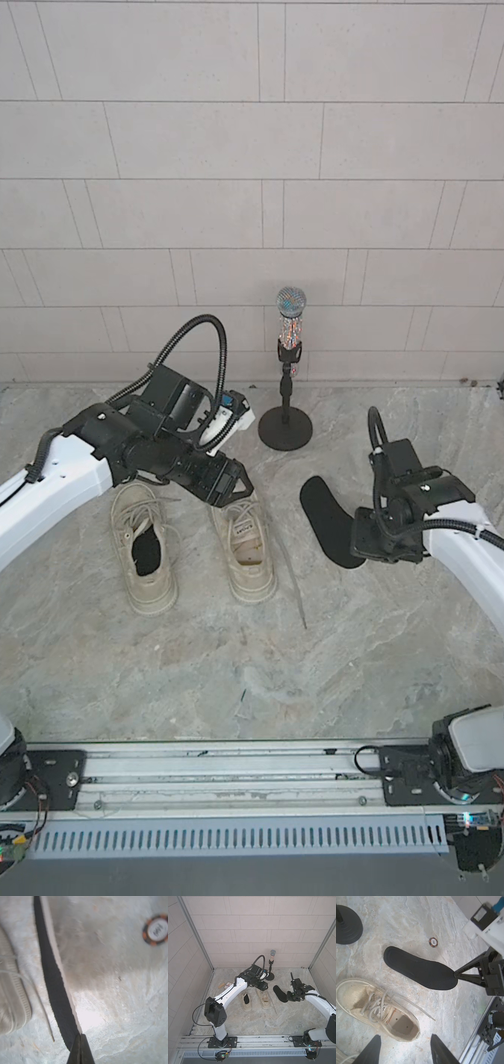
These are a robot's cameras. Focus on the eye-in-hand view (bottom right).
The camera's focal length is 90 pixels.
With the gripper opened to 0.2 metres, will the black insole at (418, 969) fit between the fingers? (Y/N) Y
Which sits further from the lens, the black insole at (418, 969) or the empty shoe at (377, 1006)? the black insole
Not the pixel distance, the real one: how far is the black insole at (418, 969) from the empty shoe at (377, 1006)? 0.180 metres
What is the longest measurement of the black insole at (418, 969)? 0.244 metres
